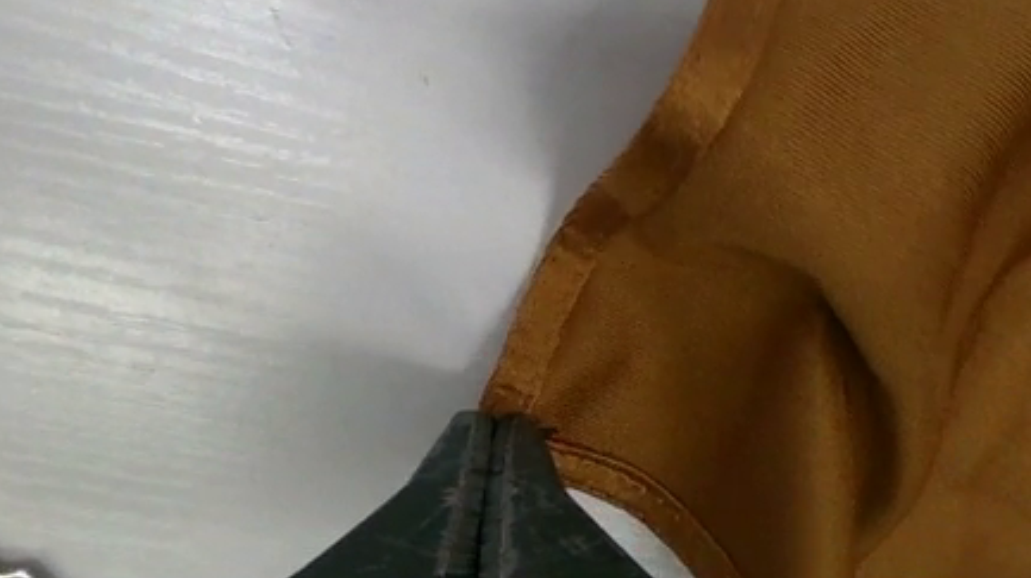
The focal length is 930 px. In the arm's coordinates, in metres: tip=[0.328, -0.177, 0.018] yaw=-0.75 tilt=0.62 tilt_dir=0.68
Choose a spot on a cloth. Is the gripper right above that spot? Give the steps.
Cloth: at (915, 308)
Spot straight below the gripper: (495, 430)
Offset right in the picture ≈ 0.067 m
Offset up in the picture ≈ 0.019 m
Picture right, in the arm's axes = (cos(yaw), sin(yaw)) = (cos(-0.75), sin(-0.75)) = (0.732, -0.682)
Picture up, in the arm's axes = (-sin(yaw), cos(yaw)) = (0.682, 0.732)
Move = offset right × picture right + offset up × picture up = 0.067 × (0.732, -0.682) + 0.019 × (0.682, 0.732) = (0.062, -0.032) m
New position = tip + move = (0.328, -0.177) + (0.062, -0.032) = (0.390, -0.209) m
Distance to move = √(0.062² + (-0.032)²) = 0.070 m
Lined up (within 0.02 m)? 0.070 ≥ 0.02, so no
